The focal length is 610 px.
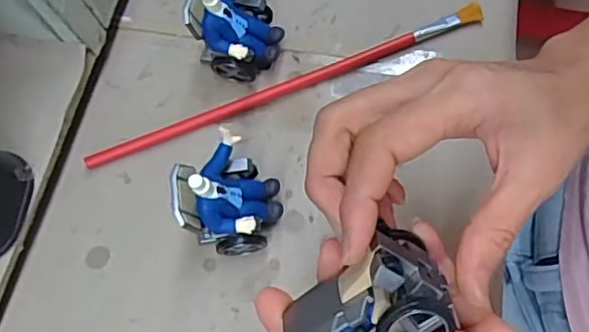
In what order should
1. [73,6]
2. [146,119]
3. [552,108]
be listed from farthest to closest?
[146,119] → [73,6] → [552,108]

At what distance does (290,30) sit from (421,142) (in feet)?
0.68

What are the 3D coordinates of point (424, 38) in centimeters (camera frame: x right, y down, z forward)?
(8.4, -8.2, 37.9)

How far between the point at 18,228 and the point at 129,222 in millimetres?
56

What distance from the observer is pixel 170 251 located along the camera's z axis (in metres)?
0.36

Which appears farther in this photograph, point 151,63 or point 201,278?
point 151,63

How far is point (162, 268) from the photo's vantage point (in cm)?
35.9

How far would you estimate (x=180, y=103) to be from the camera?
39.0 centimetres

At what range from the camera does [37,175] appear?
1.162 ft

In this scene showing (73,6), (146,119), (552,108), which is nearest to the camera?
(552,108)

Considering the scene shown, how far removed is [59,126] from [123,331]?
12.1 cm

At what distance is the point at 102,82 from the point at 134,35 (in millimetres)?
38

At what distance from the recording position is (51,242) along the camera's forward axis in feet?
1.20

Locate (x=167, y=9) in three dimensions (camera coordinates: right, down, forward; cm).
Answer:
(-8.3, -10.4, 41.1)

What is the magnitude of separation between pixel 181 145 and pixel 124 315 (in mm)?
100

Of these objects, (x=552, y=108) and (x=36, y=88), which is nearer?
(x=552, y=108)

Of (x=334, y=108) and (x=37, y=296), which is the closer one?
(x=334, y=108)

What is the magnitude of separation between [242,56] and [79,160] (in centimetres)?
11.4

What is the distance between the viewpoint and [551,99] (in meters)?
0.23

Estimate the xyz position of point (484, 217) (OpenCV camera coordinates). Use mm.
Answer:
(72, 19, 222)

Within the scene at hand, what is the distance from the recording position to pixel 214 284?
35.0cm

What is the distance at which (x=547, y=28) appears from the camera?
3.305ft

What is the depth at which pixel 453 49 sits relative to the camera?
38.1 centimetres
